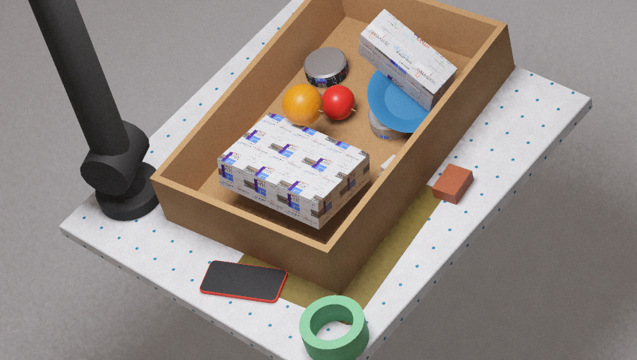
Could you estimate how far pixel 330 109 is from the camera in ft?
11.20

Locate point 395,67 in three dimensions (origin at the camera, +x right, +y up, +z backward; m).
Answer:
(0.141, 0.205, -3.313)

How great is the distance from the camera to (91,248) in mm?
3394

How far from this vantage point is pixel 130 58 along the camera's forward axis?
465.6 cm

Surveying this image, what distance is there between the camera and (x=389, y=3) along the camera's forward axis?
3.52 metres

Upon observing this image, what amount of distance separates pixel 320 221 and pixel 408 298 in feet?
0.69

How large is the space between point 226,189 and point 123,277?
0.85 m

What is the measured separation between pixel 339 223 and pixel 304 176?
4.78 inches

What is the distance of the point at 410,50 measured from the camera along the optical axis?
3.30 m

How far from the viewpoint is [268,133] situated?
3.32m

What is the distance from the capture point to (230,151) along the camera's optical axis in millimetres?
3290

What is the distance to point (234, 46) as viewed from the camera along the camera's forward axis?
460.8 centimetres

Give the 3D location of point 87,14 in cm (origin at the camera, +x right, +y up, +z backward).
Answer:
(-61.1, 43.8, -480.3)

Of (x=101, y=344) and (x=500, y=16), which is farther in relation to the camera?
(x=500, y=16)

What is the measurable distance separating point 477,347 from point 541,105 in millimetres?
684

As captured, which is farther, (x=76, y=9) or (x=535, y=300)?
(x=535, y=300)

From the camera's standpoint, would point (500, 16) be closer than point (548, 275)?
No
